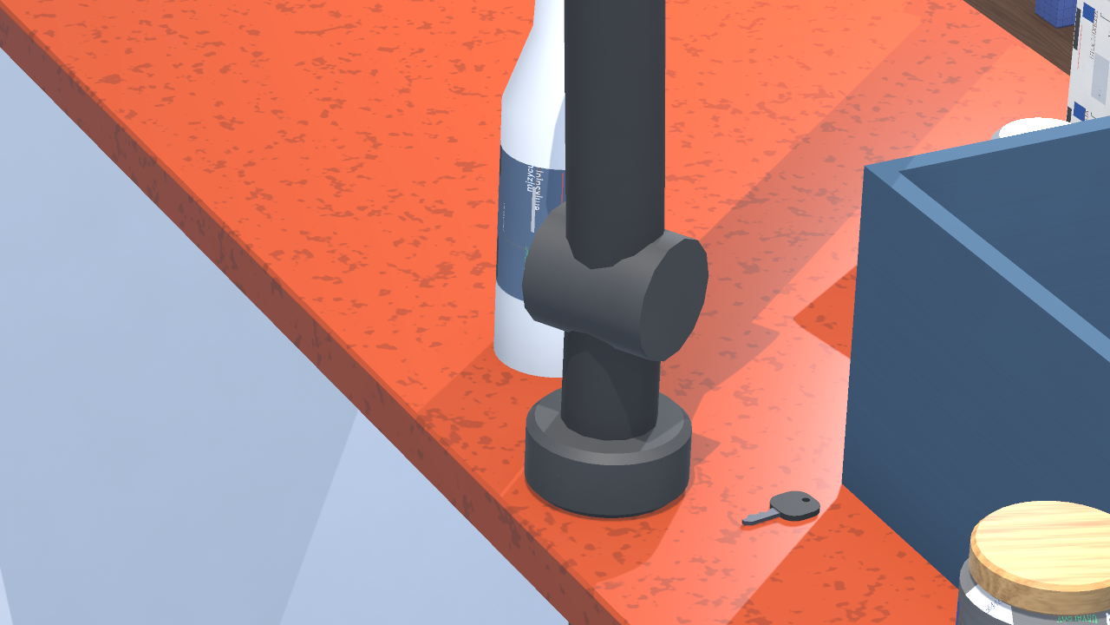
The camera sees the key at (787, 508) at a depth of 233 centimeters.
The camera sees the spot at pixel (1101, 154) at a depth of 233 centimeters.
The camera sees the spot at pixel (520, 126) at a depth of 239 centimeters.
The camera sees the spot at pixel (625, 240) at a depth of 227 centimeters.
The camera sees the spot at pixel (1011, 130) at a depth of 240 centimeters.
